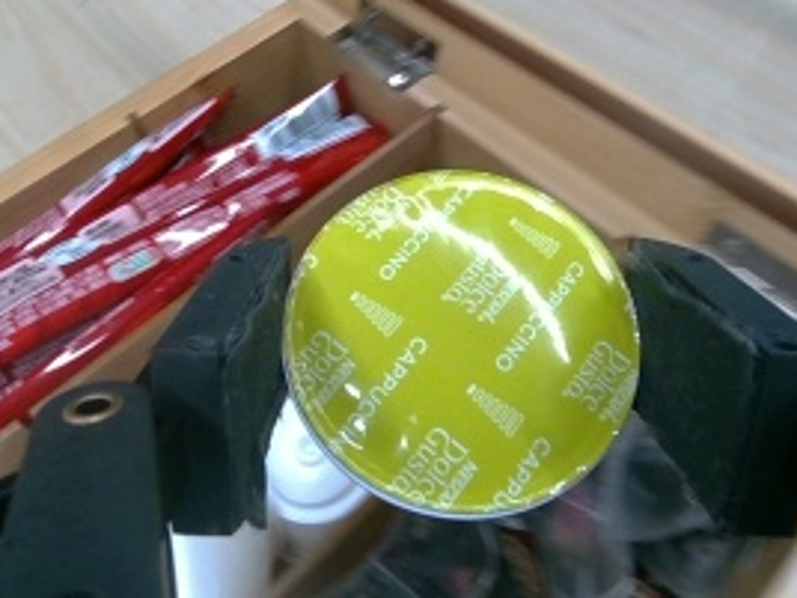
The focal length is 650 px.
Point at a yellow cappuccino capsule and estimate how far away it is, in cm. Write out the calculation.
Pixel: (459, 325)
Endpoints: (284, 343), (637, 343)
Apparent size = 637 - 284 = 353 px
True size ≈ 4.5 cm
Distance = focal length × true size / apparent size = 650 × 4.5 / 353 = 8.3 cm
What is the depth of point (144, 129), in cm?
20.7
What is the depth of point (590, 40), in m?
0.32
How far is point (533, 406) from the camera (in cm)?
7.4
